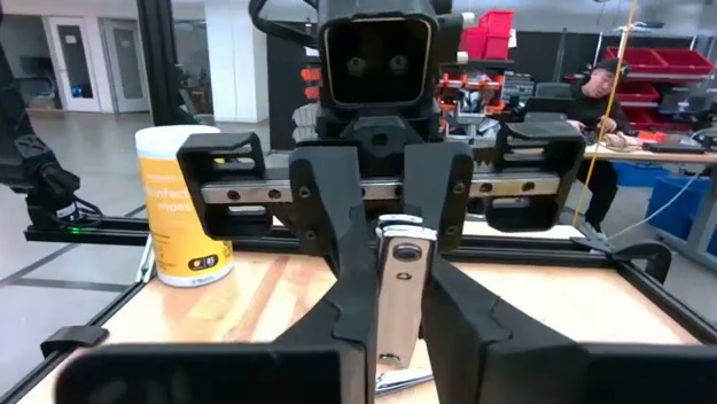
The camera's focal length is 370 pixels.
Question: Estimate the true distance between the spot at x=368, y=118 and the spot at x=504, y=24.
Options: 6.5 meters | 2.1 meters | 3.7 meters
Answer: 2.1 meters

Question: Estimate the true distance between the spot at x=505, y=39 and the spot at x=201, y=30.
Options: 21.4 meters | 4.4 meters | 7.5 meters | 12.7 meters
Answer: 4.4 meters

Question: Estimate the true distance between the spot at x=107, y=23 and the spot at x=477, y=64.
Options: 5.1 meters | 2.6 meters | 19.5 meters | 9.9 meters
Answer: 5.1 meters

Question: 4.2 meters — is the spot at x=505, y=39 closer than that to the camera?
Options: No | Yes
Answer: Yes

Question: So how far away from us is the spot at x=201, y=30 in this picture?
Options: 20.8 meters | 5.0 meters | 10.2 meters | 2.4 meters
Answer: 5.0 meters

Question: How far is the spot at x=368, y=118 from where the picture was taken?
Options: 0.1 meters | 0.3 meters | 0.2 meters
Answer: 0.2 meters

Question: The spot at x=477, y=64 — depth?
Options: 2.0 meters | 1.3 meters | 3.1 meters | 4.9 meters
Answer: 2.0 meters

